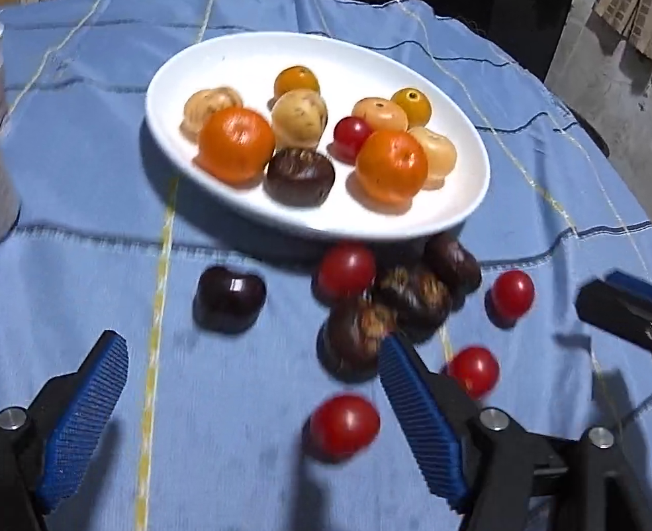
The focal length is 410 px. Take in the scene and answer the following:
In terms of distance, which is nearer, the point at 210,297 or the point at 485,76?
the point at 210,297

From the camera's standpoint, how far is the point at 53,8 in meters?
0.376

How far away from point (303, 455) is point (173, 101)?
0.248 m

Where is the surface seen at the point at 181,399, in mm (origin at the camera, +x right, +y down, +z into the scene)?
(-63, 62, 169)

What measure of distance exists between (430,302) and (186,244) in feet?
0.449

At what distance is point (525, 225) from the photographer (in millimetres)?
311

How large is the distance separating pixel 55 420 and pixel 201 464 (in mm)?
102

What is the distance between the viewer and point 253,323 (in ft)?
0.661

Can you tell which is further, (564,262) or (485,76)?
(485,76)

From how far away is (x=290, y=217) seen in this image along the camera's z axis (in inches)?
7.85

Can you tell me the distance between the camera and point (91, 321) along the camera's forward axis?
17.6cm

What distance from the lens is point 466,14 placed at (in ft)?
3.869

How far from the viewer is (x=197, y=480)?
151 millimetres

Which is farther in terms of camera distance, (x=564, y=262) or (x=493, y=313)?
(x=564, y=262)

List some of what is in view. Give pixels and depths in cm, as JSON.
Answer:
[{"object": "glossy white plate", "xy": [192, 75], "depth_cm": 28.9}]

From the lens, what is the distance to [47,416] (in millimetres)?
69

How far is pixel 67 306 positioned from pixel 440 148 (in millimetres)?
254

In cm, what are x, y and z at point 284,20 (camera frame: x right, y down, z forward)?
(-4.2, -30.9, 45.0)
